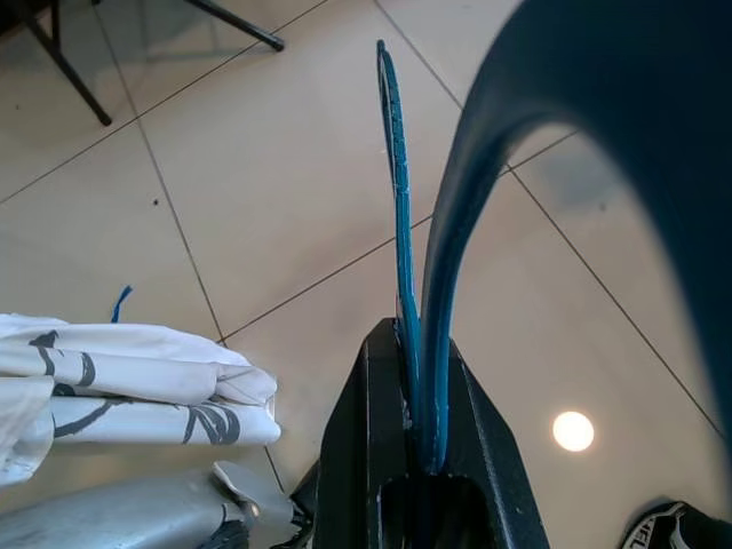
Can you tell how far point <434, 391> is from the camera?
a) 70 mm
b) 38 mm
a
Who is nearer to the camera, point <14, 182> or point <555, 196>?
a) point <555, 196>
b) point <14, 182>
a
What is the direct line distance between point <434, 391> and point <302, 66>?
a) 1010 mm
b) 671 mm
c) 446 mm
a
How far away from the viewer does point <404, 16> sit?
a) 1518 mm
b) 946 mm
b
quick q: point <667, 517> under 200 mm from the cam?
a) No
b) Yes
a
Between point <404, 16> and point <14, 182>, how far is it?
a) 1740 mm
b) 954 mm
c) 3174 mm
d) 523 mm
b
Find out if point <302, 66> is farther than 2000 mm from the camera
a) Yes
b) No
b
